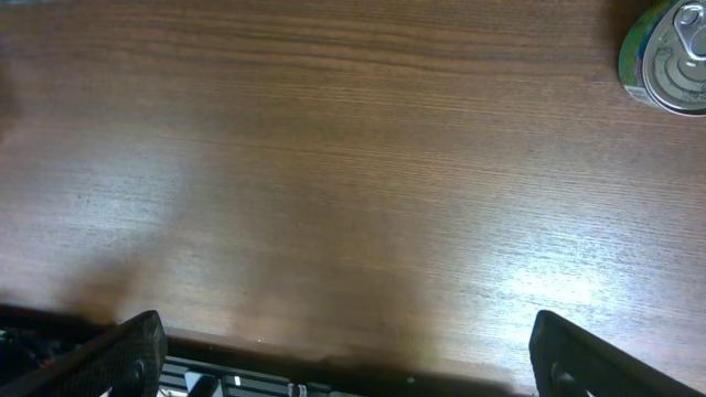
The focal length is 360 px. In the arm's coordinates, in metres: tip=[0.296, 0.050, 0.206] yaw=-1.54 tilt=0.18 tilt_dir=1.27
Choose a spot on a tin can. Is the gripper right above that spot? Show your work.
Tin can: pixel (663, 51)
Spot straight below the gripper: (396, 145)
Error right in the picture ≈ 0.157 m
Error up in the picture ≈ 0.072 m
Picture right, in the arm's axes = (cos(yaw), sin(yaw)) = (cos(-1.54), sin(-1.54)) = (0.031, -1.000)
Picture up, in the arm's axes = (-sin(yaw), cos(yaw)) = (1.000, 0.031)
Move = error right × picture right + error up × picture up = 0.157 × (0.031, -1.000) + 0.072 × (1.000, 0.031) = (0.077, -0.155) m
Target = tip + move = (0.296, 0.050) + (0.077, -0.155) = (0.373, -0.105) m
Length of the move = √(0.077² + (-0.155)²) = 0.173 m
Lined up (within 0.02 m)? 0.173 ≥ 0.02, so no
